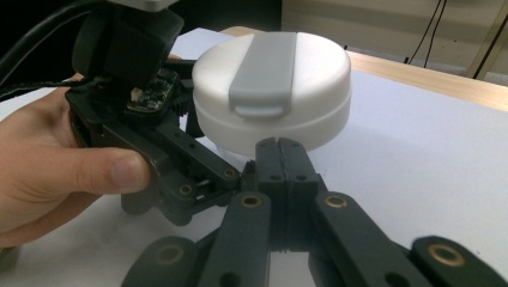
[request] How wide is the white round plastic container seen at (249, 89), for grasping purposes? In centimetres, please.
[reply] Roughly 7.1 centimetres
